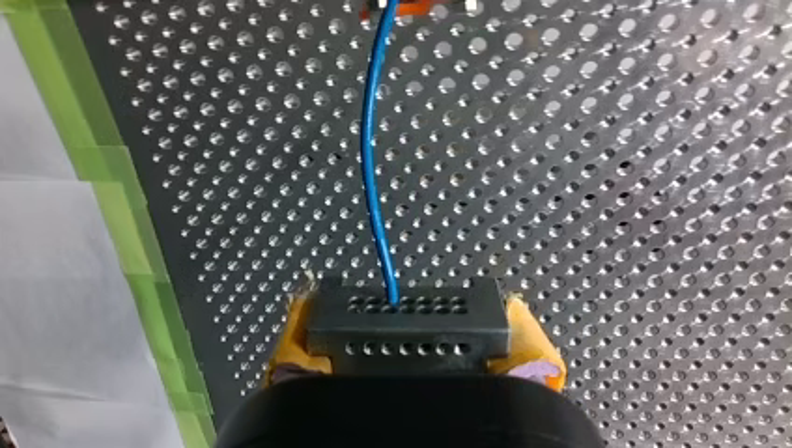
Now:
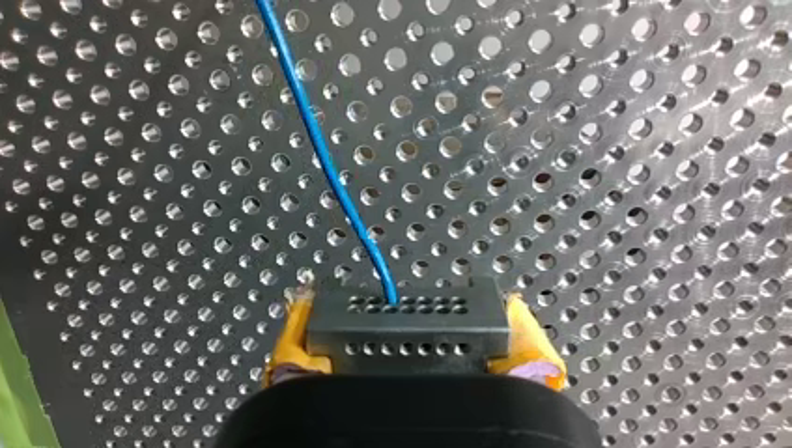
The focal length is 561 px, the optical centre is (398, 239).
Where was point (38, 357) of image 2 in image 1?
[198, 330]
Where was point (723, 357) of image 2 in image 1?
[718, 351]
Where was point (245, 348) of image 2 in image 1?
hidden
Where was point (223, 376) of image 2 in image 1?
hidden
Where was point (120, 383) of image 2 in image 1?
[258, 350]
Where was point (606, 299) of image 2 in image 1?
[626, 306]
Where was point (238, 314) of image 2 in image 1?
hidden
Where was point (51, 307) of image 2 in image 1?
[211, 295]
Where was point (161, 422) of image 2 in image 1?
hidden
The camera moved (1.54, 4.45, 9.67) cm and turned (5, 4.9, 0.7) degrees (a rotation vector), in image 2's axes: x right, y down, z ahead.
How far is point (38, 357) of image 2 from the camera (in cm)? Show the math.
In image 1: (198, 330)
Lens distortion: small
Without the rotation = (198, 330) rotated by (-5, -4.9, -0.7) degrees = (139, 388)
Parallax in x = 139 - 38 = 101 px
Pixels from centre = 139 - 398 = -259 px
Depth = (focal length * move right - pixels from centre * move ahead) / parallax = (561 * 1.54 - (-259) * 9.67) / 101 = (863.94 - (-2504.53)) / 101 = 3368.47 / 101 = 33.4 cm
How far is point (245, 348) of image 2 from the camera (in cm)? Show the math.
In image 1: hidden, so can't triangulate
Depth by eye ~ 31.4 cm
